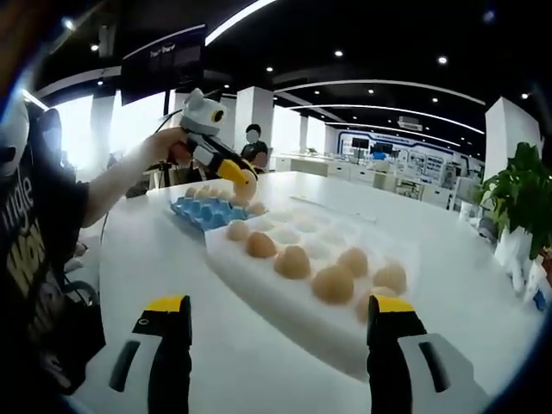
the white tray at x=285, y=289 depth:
17.2 cm
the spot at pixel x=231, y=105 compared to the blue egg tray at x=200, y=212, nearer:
The blue egg tray at x=200, y=212
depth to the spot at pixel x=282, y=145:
567.7 cm
